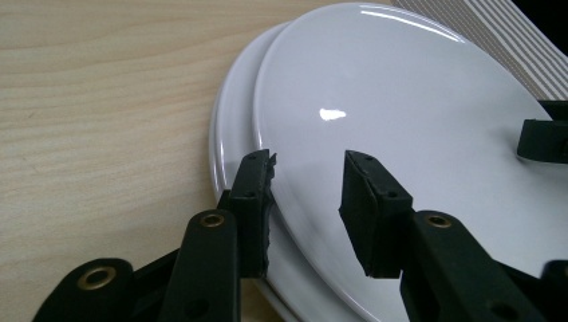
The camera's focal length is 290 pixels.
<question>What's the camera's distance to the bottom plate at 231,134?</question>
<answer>11.6cm</answer>
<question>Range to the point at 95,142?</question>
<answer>12.3cm</answer>
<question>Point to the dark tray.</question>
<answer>Can't see any dark tray</answer>
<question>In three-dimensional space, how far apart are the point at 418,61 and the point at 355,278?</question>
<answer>17.0cm</answer>
